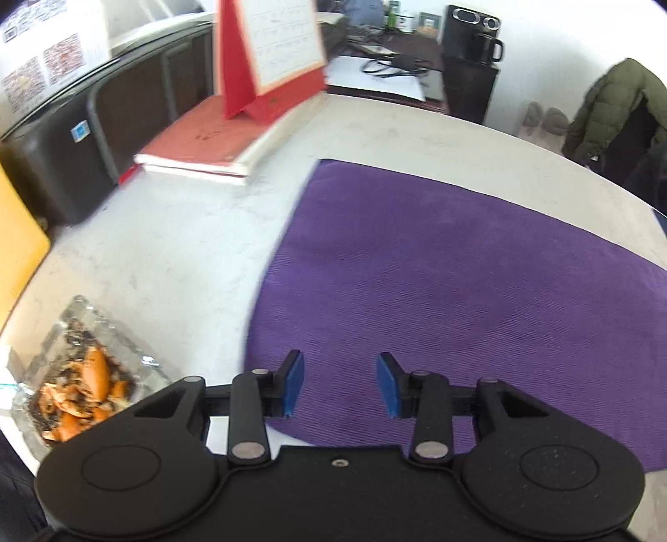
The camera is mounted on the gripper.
The red calendar seen at <271, 63> and the desk calendar seen at <284, 46> sit about 36 mm from each other.
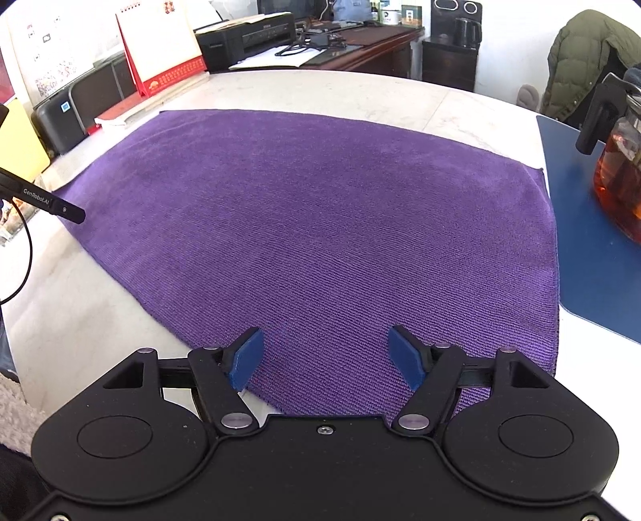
Point <393, 178> and point <159, 346> sit about 236 mm from each other.
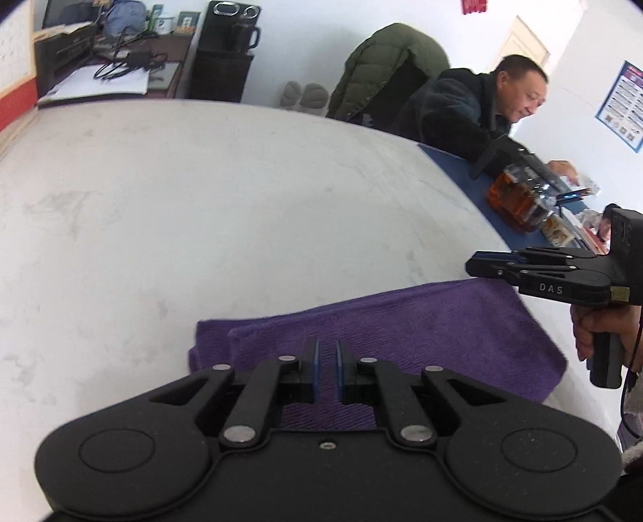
The white table seen at <201, 201> and the dark jacket seen at <450, 113> sit about 731 mm from each other.
